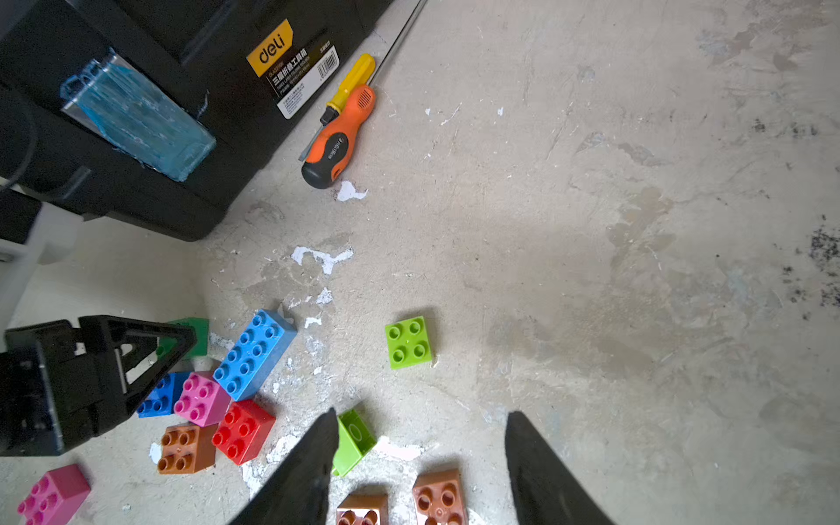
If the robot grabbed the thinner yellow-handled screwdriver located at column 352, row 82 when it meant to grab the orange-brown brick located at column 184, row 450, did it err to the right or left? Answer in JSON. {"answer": "right"}
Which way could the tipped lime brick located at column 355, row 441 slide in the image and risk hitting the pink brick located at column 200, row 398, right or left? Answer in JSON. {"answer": "left"}
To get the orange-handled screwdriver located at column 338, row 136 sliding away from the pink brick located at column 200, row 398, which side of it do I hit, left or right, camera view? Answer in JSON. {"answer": "left"}
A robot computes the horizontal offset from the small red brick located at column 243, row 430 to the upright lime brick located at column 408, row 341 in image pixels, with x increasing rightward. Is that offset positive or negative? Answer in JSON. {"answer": "positive"}
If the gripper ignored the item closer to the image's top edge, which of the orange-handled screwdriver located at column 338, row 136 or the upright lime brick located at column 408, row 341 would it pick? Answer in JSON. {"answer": "the upright lime brick"}
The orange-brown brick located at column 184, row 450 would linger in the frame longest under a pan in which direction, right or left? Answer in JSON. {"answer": "left"}
